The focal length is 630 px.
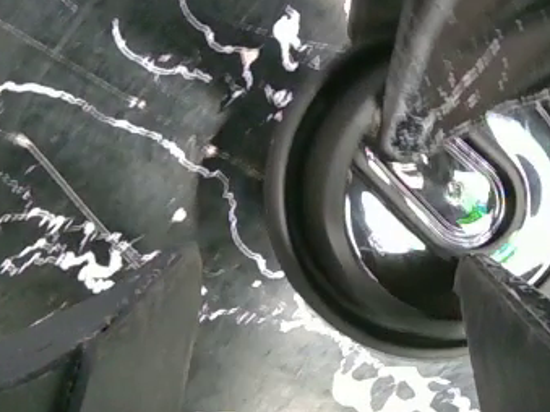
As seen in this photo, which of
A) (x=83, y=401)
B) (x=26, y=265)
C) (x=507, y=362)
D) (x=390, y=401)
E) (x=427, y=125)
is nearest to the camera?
(x=83, y=401)

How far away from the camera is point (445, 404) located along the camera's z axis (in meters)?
0.268

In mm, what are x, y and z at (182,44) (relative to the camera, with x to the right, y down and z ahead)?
(-34, -61, 242)

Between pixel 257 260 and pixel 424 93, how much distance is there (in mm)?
135

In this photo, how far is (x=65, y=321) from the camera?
10.0cm

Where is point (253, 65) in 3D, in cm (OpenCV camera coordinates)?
(-0.8, -5.5, 24.7)

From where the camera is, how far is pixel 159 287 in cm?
11.7

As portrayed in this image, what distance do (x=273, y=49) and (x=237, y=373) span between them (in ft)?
0.418

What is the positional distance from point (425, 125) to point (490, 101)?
15 mm

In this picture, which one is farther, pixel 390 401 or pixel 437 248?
pixel 390 401

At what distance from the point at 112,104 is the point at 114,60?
0.053ft

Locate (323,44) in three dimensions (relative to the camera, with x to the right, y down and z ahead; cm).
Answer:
(2.0, -6.5, 25.2)

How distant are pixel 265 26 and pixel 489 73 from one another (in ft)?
0.450

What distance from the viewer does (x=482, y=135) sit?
149 mm

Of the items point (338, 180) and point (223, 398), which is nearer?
point (338, 180)

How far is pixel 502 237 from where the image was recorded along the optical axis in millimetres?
150

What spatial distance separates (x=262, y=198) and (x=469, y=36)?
5.63 inches

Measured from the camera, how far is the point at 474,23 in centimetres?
11.3

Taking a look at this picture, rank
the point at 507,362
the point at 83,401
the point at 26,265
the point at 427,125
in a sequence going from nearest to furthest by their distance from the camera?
the point at 83,401
the point at 507,362
the point at 427,125
the point at 26,265

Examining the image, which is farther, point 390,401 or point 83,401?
point 390,401

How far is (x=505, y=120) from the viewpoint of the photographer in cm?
15.2

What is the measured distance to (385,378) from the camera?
0.861 ft

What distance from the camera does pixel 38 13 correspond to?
232 millimetres
